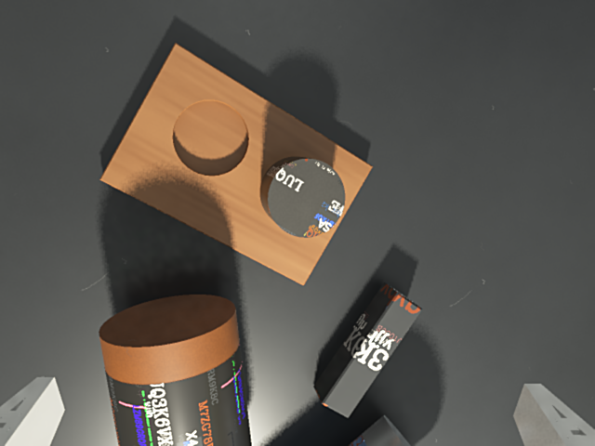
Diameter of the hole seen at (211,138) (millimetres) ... 33
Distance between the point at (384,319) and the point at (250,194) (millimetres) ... 90
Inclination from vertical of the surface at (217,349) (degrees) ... 49
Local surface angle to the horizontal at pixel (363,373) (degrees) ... 0
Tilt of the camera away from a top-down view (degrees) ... 16
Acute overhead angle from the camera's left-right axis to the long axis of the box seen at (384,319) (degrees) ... 55
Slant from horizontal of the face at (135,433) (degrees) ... 37
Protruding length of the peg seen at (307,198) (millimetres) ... 25
